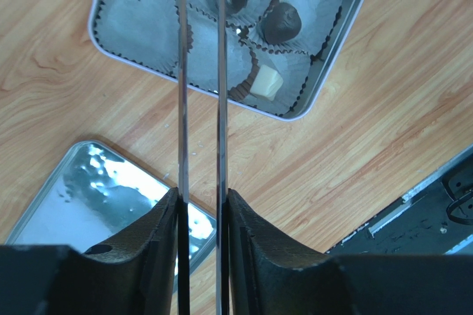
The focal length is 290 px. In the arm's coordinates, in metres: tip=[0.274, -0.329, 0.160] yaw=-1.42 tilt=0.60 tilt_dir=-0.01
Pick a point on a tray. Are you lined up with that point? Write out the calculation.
Tray: pixel (98, 193)
Going straight down, the gripper lands at: (188, 138)
Offset right in the picture ≈ -0.096 m
Offset up in the picture ≈ -0.056 m
Picture right, in the arm's axes = (cos(yaw), sin(yaw)) = (cos(-1.42), sin(-1.42)) = (0.150, -0.989)
Picture up, in the arm's axes = (-sin(yaw), cos(yaw)) = (0.989, 0.150)
Move = offset right × picture right + offset up × picture up = -0.096 × (0.150, -0.989) + (-0.056) × (0.989, 0.150) = (-0.070, 0.087) m
New position = tip + move = (0.274, -0.329) + (-0.070, 0.087) = (0.204, -0.242) m
Length of the move = √((-0.070)² + 0.087²) = 0.112 m
Lined up (within 0.02 m)? 0.112 ≥ 0.02, so no
